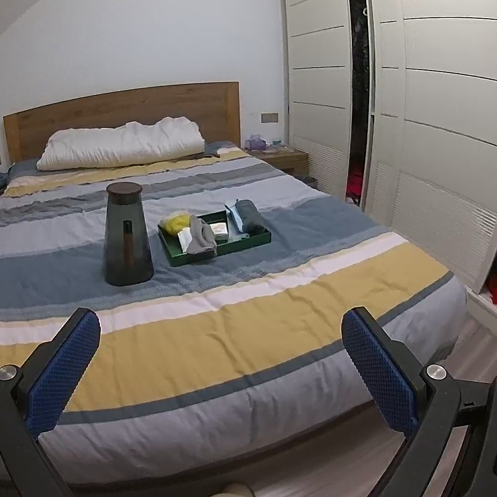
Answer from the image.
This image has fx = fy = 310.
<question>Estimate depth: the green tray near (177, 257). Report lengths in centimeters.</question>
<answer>77.9 cm</answer>
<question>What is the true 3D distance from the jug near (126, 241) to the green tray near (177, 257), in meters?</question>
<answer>0.146 m</answer>
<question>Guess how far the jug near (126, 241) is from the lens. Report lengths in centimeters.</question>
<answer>69.2 cm</answer>
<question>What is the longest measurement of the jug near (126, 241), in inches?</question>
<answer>9.8 in</answer>
